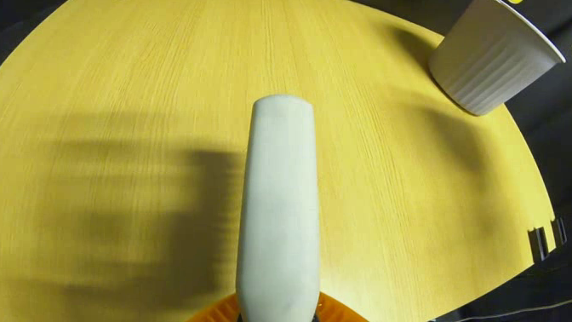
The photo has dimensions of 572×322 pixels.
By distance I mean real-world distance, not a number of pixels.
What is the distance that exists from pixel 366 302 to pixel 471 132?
0.413 metres

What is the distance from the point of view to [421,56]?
0.531 m

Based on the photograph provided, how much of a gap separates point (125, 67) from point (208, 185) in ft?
0.723

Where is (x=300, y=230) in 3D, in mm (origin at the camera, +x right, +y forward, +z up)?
(7, 115, -34)

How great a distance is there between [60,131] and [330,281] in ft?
1.120

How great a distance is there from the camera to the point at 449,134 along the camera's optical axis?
1.331ft

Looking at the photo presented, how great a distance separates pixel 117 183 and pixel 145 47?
0.237 metres

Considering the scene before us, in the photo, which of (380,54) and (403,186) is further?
(380,54)

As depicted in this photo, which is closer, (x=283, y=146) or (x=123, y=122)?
(x=283, y=146)

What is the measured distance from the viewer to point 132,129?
0.256 m

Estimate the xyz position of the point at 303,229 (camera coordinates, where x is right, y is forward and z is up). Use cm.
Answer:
(0.8, 11.5, -3.4)

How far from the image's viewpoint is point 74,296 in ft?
0.512

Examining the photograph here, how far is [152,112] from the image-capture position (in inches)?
10.74

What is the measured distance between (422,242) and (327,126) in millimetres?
198

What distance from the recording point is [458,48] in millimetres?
401

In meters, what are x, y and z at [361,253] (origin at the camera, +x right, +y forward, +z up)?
(0.078, 0.256, -0.106)

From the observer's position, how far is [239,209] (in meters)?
0.246

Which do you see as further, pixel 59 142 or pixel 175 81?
pixel 175 81

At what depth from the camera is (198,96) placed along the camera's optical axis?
0.986 feet

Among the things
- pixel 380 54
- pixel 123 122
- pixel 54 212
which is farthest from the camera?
pixel 380 54

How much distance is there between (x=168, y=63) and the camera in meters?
0.316

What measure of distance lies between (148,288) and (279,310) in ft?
0.506

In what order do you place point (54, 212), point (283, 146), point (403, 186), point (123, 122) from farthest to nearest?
1. point (403, 186)
2. point (123, 122)
3. point (54, 212)
4. point (283, 146)
